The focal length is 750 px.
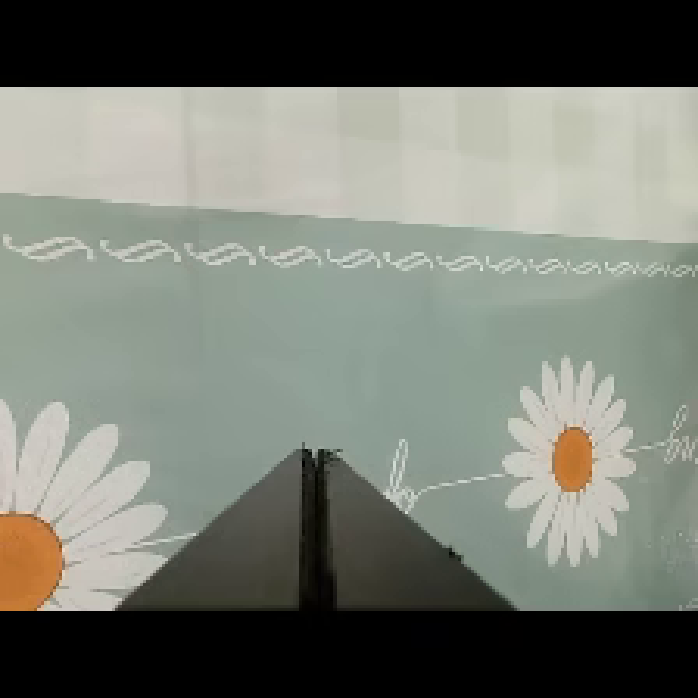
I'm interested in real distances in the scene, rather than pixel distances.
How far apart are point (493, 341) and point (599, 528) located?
143 millimetres

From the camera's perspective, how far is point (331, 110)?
346mm

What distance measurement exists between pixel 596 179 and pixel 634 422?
15.4cm

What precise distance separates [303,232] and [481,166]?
0.12 metres

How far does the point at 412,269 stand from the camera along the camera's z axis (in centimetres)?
37.2

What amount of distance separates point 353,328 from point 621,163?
0.783ft

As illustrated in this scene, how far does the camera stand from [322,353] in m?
0.34

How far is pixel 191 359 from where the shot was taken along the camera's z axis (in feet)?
1.00

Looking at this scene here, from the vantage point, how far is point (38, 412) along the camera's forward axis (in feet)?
0.89

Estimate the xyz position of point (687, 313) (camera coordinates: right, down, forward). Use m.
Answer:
(0.247, -0.033, 0.511)

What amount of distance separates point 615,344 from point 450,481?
0.16 metres

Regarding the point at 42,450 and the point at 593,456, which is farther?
the point at 593,456

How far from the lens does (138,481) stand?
291 mm

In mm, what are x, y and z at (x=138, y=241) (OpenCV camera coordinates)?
(-73, -47, 293)

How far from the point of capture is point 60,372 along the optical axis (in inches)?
10.83

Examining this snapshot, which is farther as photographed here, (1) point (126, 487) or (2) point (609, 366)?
(2) point (609, 366)

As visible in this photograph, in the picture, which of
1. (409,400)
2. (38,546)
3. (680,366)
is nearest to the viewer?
(38,546)

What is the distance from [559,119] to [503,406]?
0.571 feet

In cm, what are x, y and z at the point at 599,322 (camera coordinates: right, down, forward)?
(16.7, -2.4, 45.7)

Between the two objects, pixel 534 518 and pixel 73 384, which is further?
pixel 534 518

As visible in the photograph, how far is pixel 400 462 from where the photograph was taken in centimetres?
36.5

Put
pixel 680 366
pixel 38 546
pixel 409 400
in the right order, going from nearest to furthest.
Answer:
pixel 38 546 < pixel 409 400 < pixel 680 366

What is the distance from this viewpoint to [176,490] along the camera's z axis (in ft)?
0.98
